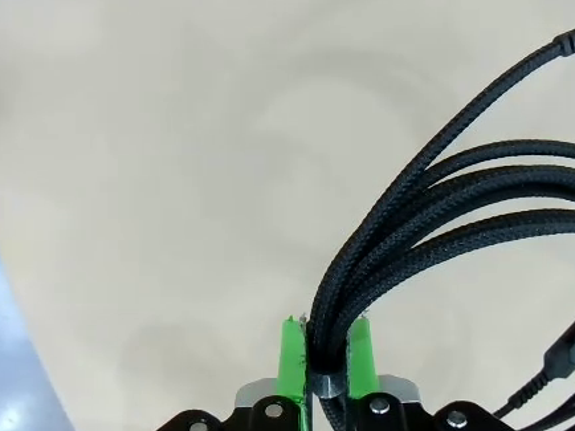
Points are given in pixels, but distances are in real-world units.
est. distance the spot at pixel (414, 177) to the spot at pixel (118, 89) - 0.226 m
the spot at pixel (523, 195) distance from viewpoint - 0.124 m
the spot at pixel (414, 177) or the spot at pixel (496, 368) nearer camera - the spot at pixel (414, 177)
lens-to-spot at pixel (432, 348) distance - 0.316 m
